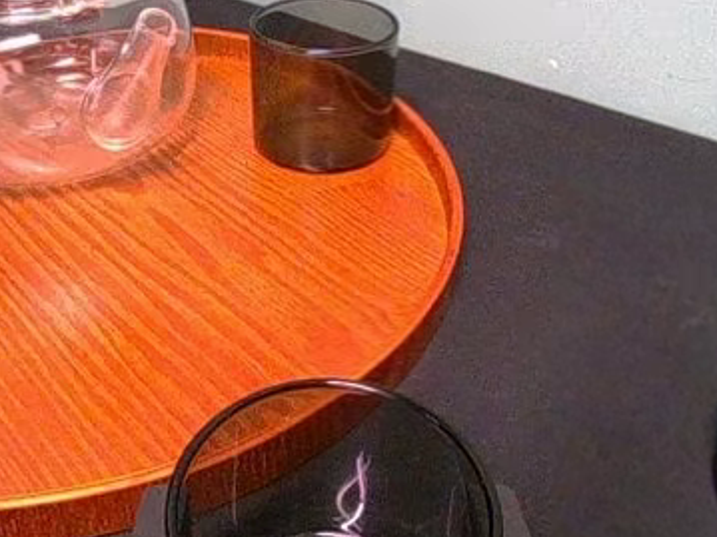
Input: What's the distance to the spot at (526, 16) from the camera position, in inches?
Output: Looks like 18.0 inches.
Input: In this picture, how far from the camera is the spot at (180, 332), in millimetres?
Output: It's 272 millimetres away.
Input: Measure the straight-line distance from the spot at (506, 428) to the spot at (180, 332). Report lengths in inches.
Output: About 4.5 inches, straight-line.
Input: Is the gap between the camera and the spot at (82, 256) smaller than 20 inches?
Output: Yep.
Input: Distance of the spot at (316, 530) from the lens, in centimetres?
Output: Estimated at 20.2 centimetres.
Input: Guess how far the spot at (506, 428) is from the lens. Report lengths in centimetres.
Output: The depth is 25.2 centimetres.
